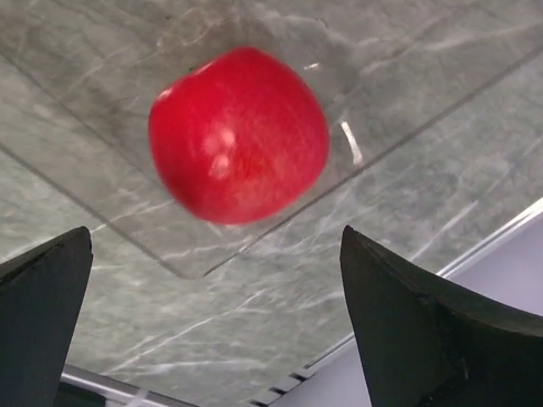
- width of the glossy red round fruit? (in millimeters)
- about 74 mm
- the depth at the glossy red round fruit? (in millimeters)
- about 164 mm
